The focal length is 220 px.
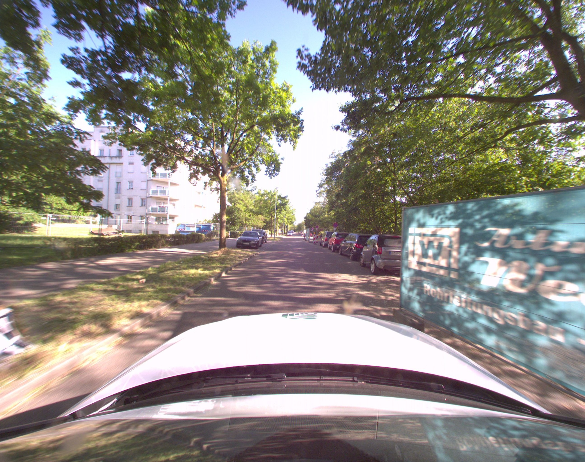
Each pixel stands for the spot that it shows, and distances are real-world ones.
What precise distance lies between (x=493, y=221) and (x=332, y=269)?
6440 mm

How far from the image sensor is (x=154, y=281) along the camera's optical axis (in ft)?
20.1

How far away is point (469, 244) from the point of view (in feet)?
9.27

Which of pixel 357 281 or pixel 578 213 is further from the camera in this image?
pixel 357 281

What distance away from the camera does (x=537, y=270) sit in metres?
2.19

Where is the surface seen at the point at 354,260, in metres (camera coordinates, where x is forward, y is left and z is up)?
(12.20, -3.23, -1.68)

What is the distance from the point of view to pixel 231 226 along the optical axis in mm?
34507

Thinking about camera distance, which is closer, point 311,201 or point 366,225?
point 366,225

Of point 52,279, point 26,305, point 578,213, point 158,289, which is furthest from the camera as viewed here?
point 52,279

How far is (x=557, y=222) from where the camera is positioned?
2.07 metres

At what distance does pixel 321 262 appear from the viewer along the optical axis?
10.6 metres

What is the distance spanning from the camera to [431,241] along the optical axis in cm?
340

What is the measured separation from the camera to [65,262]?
27.1 ft

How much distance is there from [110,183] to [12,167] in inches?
1505

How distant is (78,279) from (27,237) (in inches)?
625

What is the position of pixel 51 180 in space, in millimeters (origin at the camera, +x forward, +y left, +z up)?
(10251, 11487, 2292)

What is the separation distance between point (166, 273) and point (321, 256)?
8676 mm

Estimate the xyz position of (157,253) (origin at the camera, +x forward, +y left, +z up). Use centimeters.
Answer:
(1192, 758, -130)

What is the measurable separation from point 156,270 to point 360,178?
11.9 m

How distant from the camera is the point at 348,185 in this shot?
18308 mm

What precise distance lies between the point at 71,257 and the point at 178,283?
22.1 feet

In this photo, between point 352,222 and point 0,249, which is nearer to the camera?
point 0,249

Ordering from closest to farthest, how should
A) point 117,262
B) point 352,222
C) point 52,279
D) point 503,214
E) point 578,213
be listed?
point 578,213 < point 503,214 < point 52,279 < point 117,262 < point 352,222
